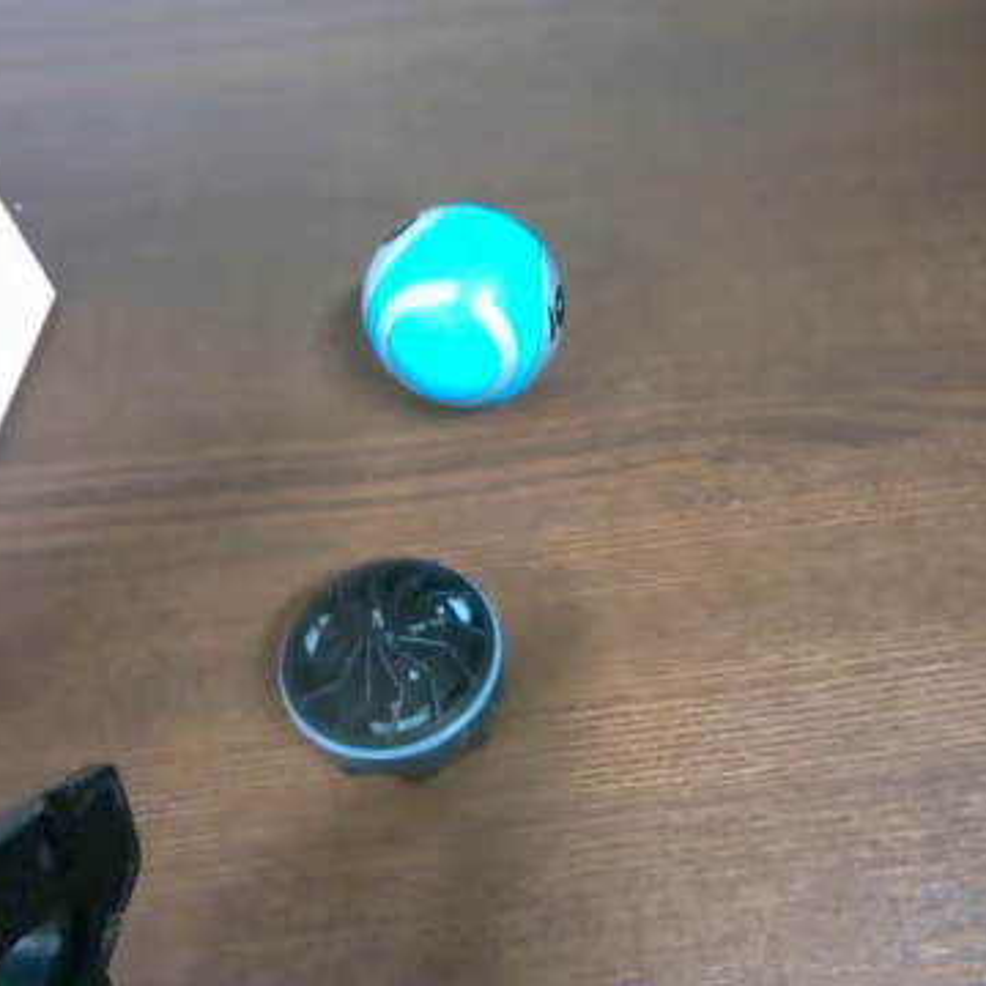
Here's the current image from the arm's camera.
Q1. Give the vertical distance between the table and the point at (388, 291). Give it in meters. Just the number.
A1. 0.050

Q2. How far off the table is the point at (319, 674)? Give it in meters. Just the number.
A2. 0.024

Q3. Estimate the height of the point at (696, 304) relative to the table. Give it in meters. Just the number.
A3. 0.000

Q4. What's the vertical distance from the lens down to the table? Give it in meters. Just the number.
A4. 0.211

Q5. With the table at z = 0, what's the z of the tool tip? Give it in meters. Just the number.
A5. 0.115

